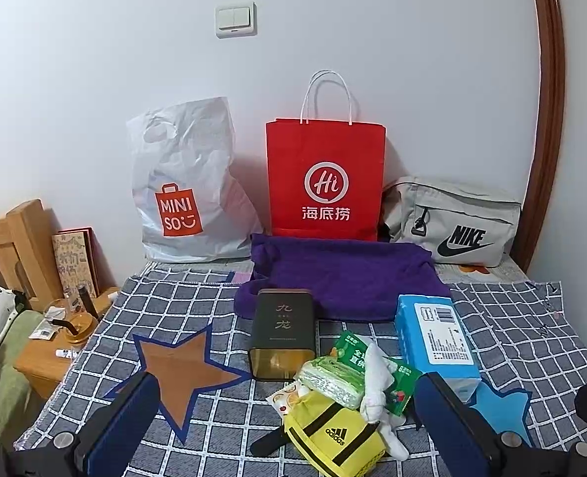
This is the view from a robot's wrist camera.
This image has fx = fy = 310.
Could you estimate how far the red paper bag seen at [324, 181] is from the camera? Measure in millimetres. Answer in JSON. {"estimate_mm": 590}
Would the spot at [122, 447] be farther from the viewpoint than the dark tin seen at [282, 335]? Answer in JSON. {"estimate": false}
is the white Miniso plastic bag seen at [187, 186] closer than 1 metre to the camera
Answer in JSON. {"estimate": true}
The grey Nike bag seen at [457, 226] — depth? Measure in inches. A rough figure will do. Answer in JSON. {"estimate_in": 23}
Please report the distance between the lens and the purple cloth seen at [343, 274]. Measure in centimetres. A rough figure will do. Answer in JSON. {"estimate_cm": 57}
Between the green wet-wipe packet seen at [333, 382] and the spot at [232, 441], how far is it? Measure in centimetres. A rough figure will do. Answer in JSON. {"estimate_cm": 13}
